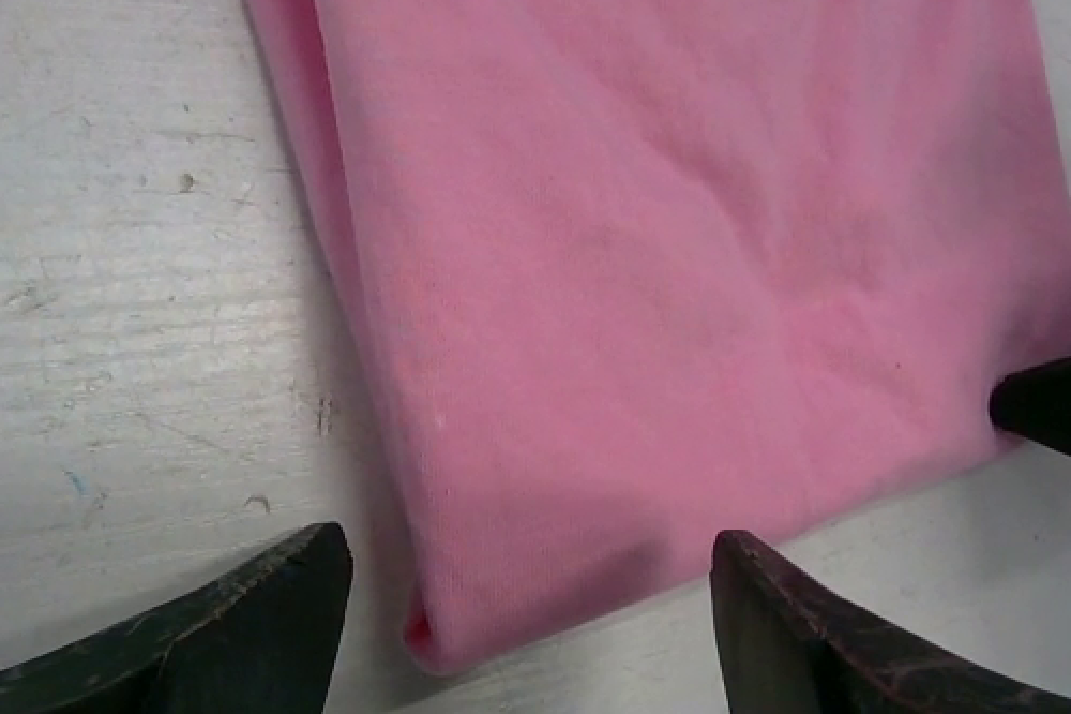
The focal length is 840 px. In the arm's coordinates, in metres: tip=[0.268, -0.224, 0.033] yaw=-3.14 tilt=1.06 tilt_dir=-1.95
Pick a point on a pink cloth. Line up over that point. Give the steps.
Pink cloth: at (695, 224)
Spot straight below the gripper: (523, 546)
Error right in the image ≈ 0.041 m
Error up in the image ≈ 0.066 m
Image right, in the arm's axes = (cos(yaw), sin(yaw)) = (cos(-3.14), sin(-3.14)) = (-1.000, -0.002)
Image up, in the arm's axes = (-sin(yaw), cos(yaw)) = (0.002, -1.000)
Move = error right × image right + error up × image up = 0.041 × (-1.000, -0.002) + 0.066 × (0.002, -1.000) = (-0.041, -0.066) m
New position = tip + move = (0.268, -0.224) + (-0.041, -0.066) = (0.227, -0.290) m
Distance to move = √((-0.041)² + (-0.066)²) = 0.078 m
Lined up before moving (within 0.02 m)? 0.078 ≥ 0.02, so no
